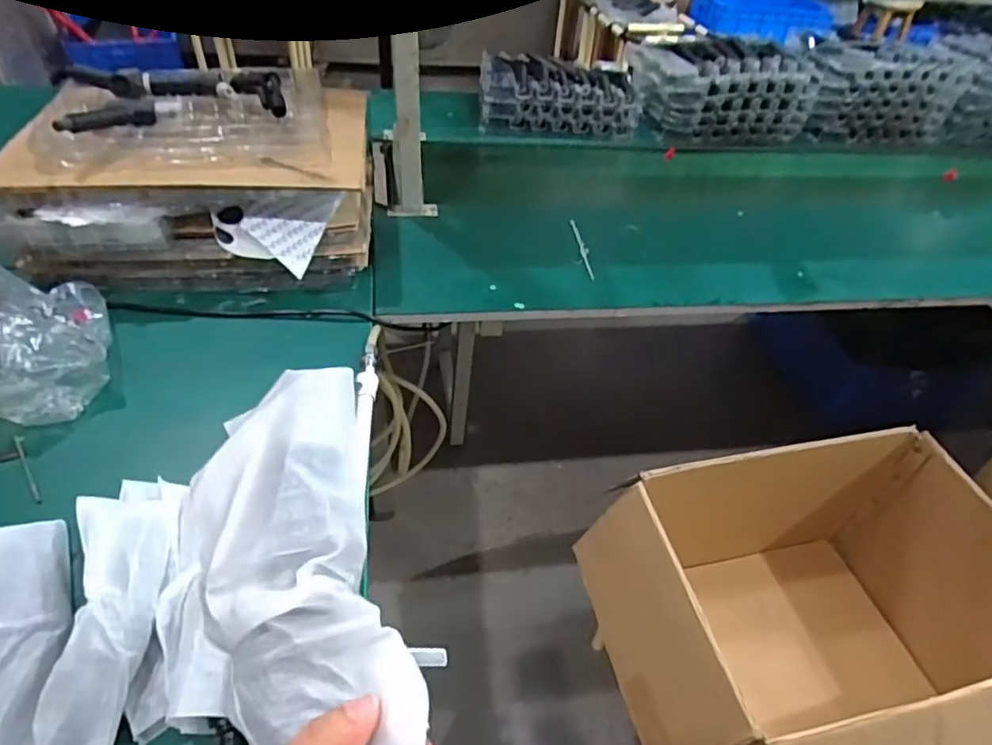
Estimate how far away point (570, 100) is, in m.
1.536
